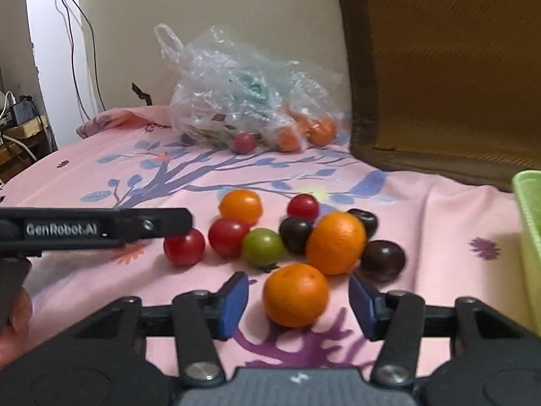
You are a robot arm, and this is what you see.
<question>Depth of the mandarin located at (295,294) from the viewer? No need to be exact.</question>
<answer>about 16 centimetres</answer>
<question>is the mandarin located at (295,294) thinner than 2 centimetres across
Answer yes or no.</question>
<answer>no</answer>
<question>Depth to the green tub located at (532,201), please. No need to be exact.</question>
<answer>about 20 centimetres</answer>
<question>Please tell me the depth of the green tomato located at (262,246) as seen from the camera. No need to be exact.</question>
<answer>about 20 centimetres</answer>
